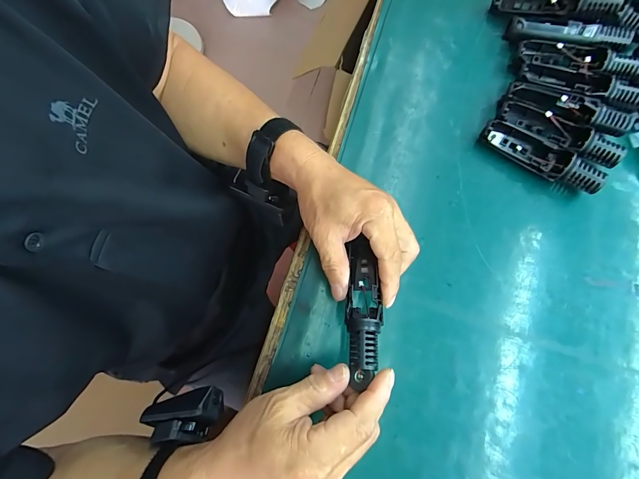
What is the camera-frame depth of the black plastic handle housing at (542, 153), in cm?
33.8
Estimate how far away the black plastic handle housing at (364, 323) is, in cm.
28.5
